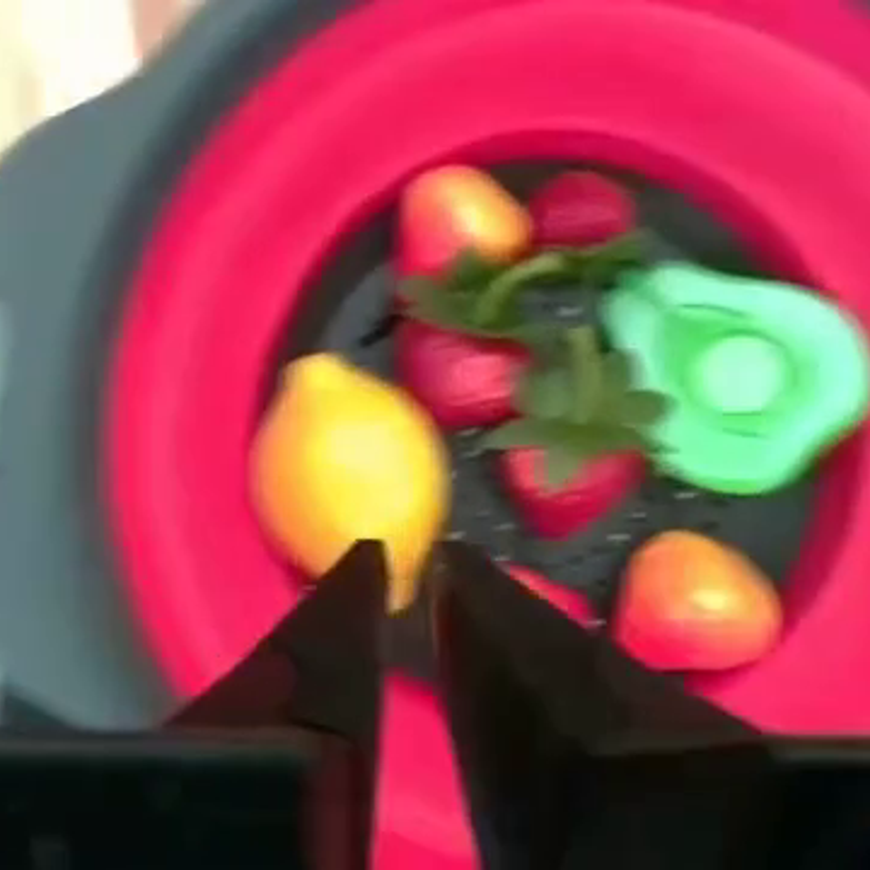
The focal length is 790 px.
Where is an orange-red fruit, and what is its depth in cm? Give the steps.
Location: (699, 612)
Endpoints: (619, 601), (779, 601)
Span in the image = 779 - 619 = 160 px
Physical span ≈ 3.6 cm
Distance = focal length × physical span / span in the image = 790 × 3.6 / 160 = 17.8 cm
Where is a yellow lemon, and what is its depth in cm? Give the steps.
Location: (349, 457)
Endpoints: (258, 438), (445, 517)
Span in the image = √((445 - 258)² + (517 - 438)²) = 203 px
Physical span ≈ 4.6 cm
Distance = focal length × physical span / span in the image = 790 × 4.6 / 203 = 17.9 cm
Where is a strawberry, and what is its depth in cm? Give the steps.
Location: (457, 366)
Endpoints: (397, 365), (514, 393)
Span in the image = √((514 - 397)² + (393 - 365)²) = 120 px
Physical span ≈ 2.8 cm
Distance = focal length × physical span / span in the image = 790 × 2.8 / 120 = 18.4 cm
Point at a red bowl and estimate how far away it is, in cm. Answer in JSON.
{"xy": [767, 100], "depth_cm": 16.0}
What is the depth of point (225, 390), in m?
0.175
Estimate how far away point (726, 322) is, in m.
0.180
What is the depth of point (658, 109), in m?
0.170
